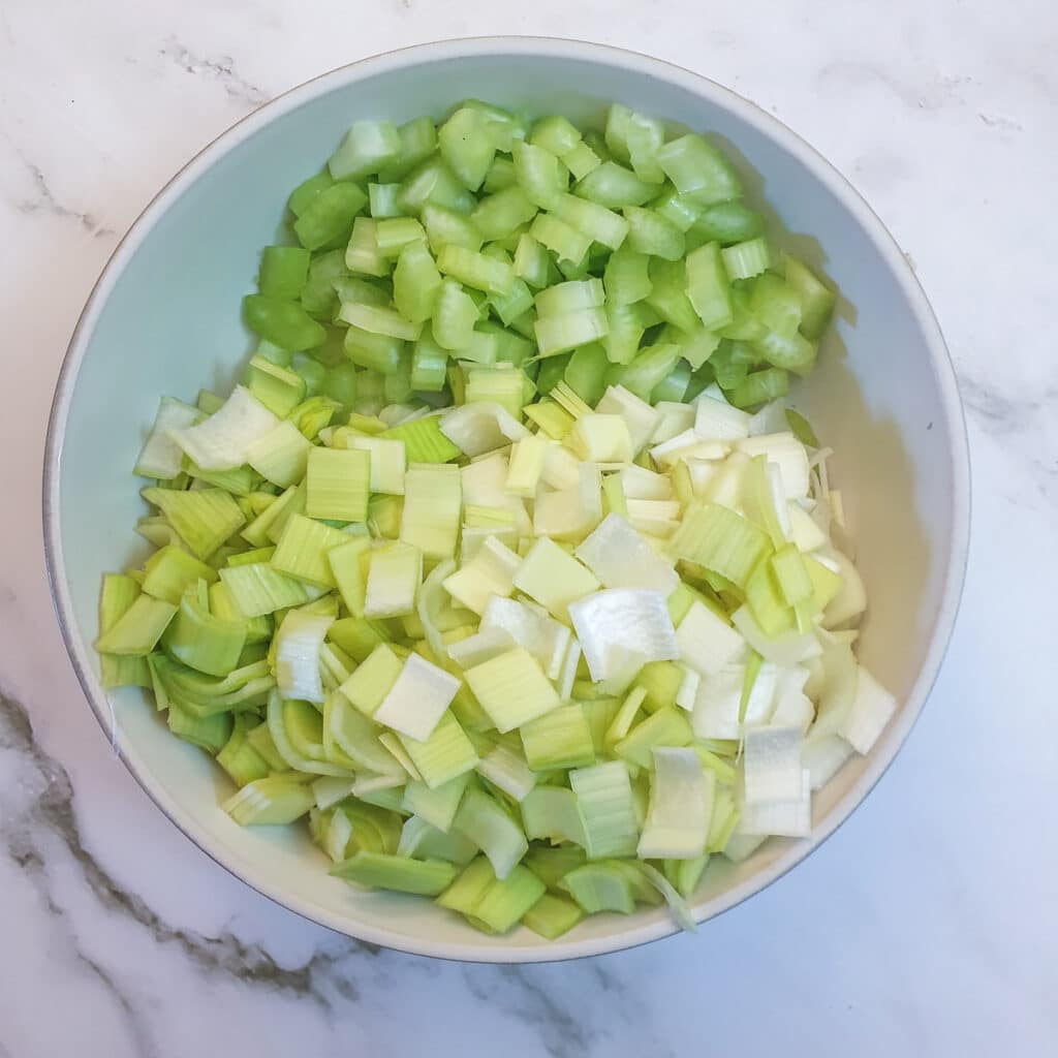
<question>How long is the leek piece at (396, 873) in actual size, in cm? Roughly is fine.</question>
<answer>3</answer>
<question>Check whether the white leek slice at (677, 806) measures more than 3.4 centimetres from side to side. (yes/no)</question>
<answer>no</answer>
<question>What would you say the width of the diced vegetable pile at (509, 527) is, in cm? Roughly is fine.</question>
<answer>17</answer>
